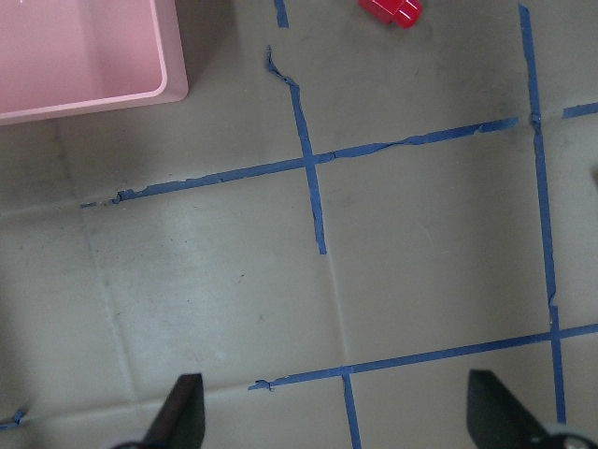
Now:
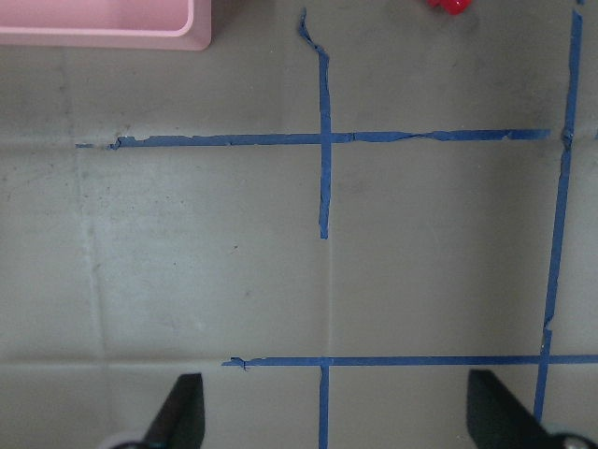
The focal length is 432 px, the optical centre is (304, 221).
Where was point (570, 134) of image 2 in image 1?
[538, 118]
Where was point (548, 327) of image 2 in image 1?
[552, 303]
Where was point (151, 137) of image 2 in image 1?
[148, 186]
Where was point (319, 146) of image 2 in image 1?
[303, 169]
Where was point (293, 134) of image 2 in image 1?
[278, 162]
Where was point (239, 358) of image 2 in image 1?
[263, 380]
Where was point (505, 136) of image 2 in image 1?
[477, 130]
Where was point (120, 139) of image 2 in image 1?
[120, 194]
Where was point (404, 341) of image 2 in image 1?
[416, 339]
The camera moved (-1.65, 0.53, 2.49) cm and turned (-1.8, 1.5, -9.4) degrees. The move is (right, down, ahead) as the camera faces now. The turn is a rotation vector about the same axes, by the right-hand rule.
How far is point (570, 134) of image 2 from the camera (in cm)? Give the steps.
Same point in image 1: (538, 118)
Lens distortion: small
Corrected for the turn = (538, 118) rotated by (1.8, -1.5, 9.4) degrees = (540, 144)
Shift in x = 540 - 570 = -30 px
Pixels from centre = 540 - 304 = 236 px
Depth = (focal length × move right - pixels from centre × move ahead) / shift = (432 × (-1.65) - 236 × 2.49) / (-30) = (-712.8 - 587.64) / (-30) = -1300.44 / (-30) = 43.3 cm
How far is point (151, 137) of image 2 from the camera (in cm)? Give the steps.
Same point in image 1: (148, 186)
Lens distortion: small
Corrected for the turn = (148, 186) rotated by (1.8, -1.5, 9.4) degrees = (144, 146)
Shift in y = 146 - 137 = 9 px, too small to triangulate
Estimated depth ≈ 43.0 cm
